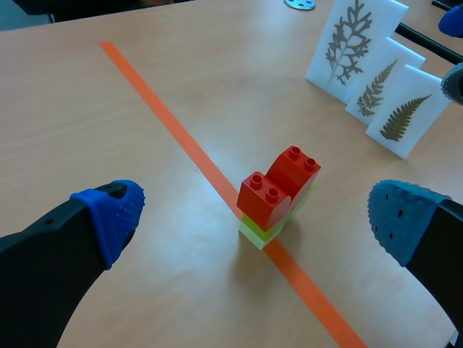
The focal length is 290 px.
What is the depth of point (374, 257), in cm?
28.4
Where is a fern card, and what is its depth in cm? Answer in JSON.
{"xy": [377, 80], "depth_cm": 36.6}
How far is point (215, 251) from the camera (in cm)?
27.0
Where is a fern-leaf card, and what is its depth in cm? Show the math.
Position in the image: (414, 104)
Endpoints: (385, 95), (430, 124)
Apparent size = √((430 − 385)² + (124 − 95)²) = 54 px
Actual size ≈ 6.3 cm
Distance from the camera = focal length × actual size ÷ apparent size = 290 × 6.3 ÷ 54 = 33.8 cm
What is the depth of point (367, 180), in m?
0.34
